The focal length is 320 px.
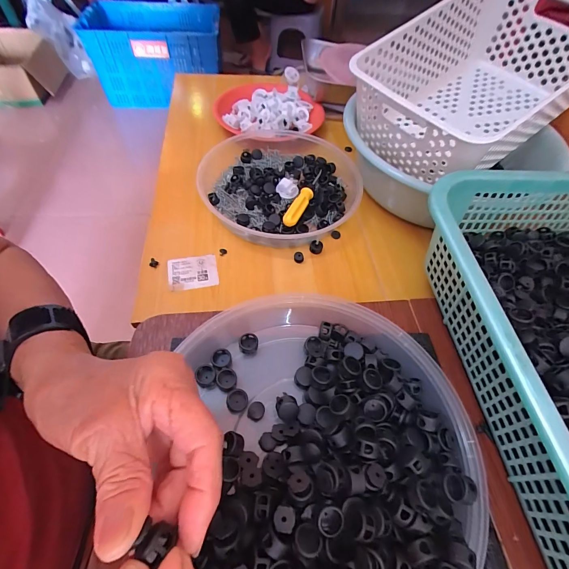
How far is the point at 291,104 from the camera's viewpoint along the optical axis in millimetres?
585

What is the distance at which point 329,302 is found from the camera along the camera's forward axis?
0.925 feet

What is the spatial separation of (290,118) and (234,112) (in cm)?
10.4

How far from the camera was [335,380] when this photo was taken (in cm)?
25.5

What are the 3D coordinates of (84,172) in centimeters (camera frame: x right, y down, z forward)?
(-105.0, -58.7, 166.9)

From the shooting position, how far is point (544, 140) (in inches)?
18.53

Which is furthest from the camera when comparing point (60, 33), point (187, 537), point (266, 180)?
point (60, 33)

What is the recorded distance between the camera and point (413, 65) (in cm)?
47.5

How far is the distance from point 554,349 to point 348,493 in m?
0.18

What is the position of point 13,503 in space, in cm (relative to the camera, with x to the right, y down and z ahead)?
(-21.0, 17.0, 24.7)

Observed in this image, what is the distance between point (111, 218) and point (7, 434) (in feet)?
5.82

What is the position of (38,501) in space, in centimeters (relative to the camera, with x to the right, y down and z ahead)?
(-20.4, 18.0, 26.3)

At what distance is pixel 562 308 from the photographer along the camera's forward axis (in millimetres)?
301

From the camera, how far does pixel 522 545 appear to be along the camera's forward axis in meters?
0.23

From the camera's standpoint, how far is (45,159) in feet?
5.05

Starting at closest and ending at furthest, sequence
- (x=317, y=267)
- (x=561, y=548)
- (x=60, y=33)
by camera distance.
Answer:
(x=561, y=548)
(x=317, y=267)
(x=60, y=33)

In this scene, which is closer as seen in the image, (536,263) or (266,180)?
(536,263)

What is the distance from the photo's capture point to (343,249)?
0.43 meters

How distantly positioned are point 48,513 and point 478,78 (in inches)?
30.82

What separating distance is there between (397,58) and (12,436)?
0.61 metres

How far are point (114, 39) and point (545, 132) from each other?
1534 mm

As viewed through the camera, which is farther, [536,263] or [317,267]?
[317,267]

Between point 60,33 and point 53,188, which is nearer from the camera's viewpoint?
point 60,33
